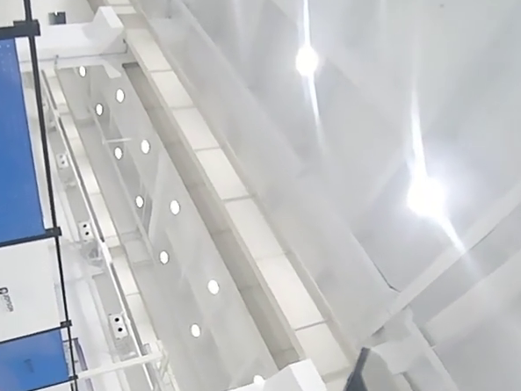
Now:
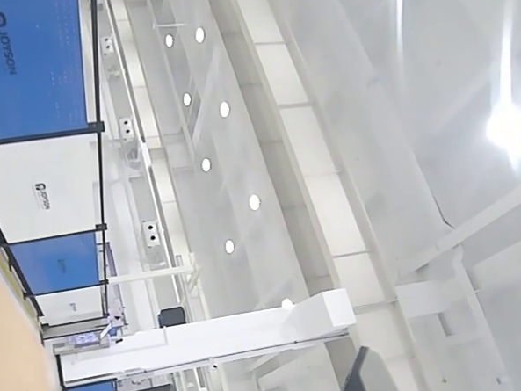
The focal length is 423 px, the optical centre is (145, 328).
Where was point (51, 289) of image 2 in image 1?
[20, 390]
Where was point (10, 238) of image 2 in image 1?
out of view
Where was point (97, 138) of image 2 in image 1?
[54, 242]
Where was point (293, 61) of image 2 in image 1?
[230, 162]
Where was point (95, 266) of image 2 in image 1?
[63, 363]
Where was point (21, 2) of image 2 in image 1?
out of view
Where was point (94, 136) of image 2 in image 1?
[52, 240]
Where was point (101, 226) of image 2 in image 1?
[66, 323]
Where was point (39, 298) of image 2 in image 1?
out of view
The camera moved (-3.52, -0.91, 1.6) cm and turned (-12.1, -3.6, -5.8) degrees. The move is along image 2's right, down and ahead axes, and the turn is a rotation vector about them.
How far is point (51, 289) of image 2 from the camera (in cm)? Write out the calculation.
Match in image 1: (20, 390)
Lens distortion: small
Corrected for the turn = (20, 390) rotated by (12.1, 3.6, 5.8) degrees = (48, 289)
Shift in x = 48 - 51 = -3 px, too small to triangulate
Estimated depth ≈ 487.5 cm
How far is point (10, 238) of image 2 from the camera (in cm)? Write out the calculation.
Match in image 1: out of view, so can't triangulate
Estimated depth ≈ 388.1 cm
